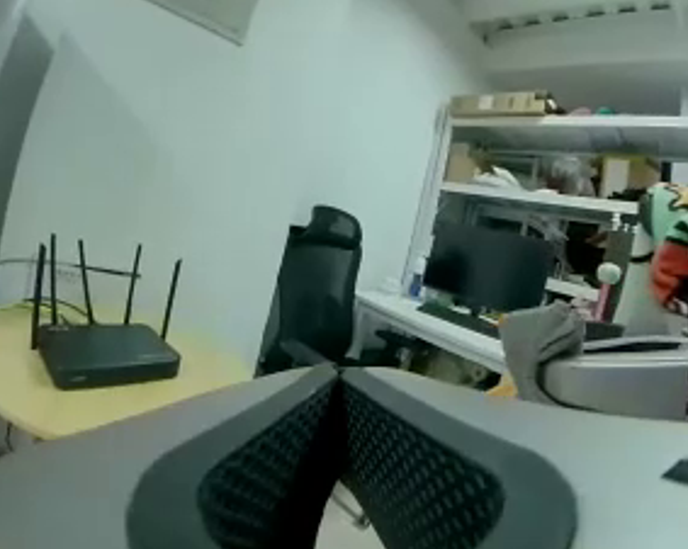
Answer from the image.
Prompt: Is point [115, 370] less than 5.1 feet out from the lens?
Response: yes

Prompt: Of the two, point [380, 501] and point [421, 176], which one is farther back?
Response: That would be point [421, 176].

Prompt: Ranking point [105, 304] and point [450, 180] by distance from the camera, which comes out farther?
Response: Point [450, 180].

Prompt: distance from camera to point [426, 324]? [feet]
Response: The camera is 5 feet from point [426, 324].

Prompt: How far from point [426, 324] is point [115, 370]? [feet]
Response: It's about 4 feet.

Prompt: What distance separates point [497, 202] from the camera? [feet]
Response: Roughly 8 feet from the viewpoint.

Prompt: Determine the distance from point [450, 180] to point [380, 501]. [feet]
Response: About 8 feet.

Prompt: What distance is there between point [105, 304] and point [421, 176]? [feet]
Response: roughly 6 feet

